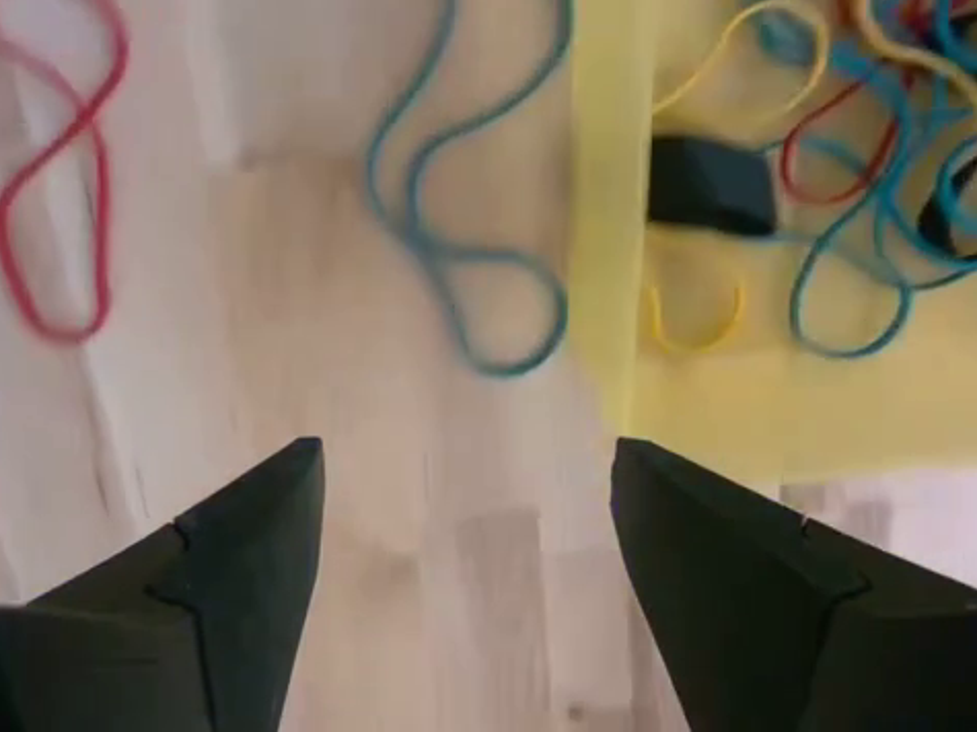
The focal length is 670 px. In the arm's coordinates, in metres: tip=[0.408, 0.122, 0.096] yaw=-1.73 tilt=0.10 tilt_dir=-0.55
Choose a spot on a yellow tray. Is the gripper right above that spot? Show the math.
Yellow tray: at (780, 414)
Going straight down, the gripper lands at: (439, 335)
Error right in the picture ≈ 0.117 m
Error up in the picture ≈ -0.029 m
Picture right, in the arm's axes = (cos(yaw), sin(yaw)) = (cos(-1.73), sin(-1.73)) = (-0.159, -0.987)
Picture up, in the arm's axes = (-sin(yaw), cos(yaw)) = (0.987, -0.159)
Move = error right × picture right + error up × picture up = 0.117 × (-0.159, -0.987) + (-0.029) × (0.987, -0.159) = (-0.047, -0.111) m
Goal = tip + move = (0.408, 0.122) + (-0.047, -0.111) = (0.361, 0.011) m
Length of the move = √((-0.047)² + (-0.111)²) = 0.121 m
Lined up (within 0.02 m)? 0.121 ≥ 0.02, so no
